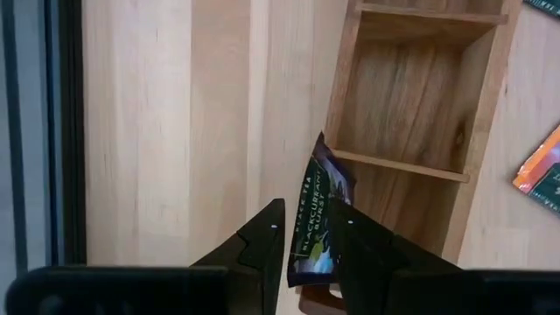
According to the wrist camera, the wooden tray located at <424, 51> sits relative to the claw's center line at 6.0 cm up.
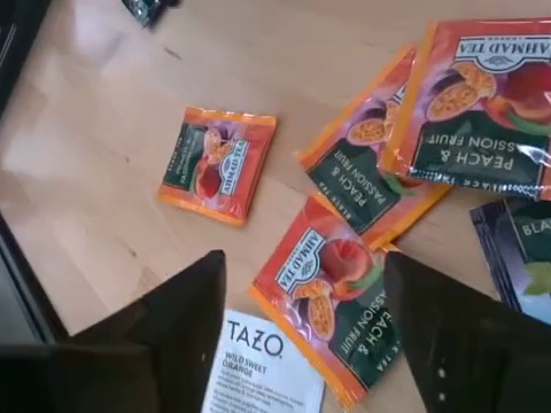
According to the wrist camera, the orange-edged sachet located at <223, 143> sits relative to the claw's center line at 1.0 cm up.
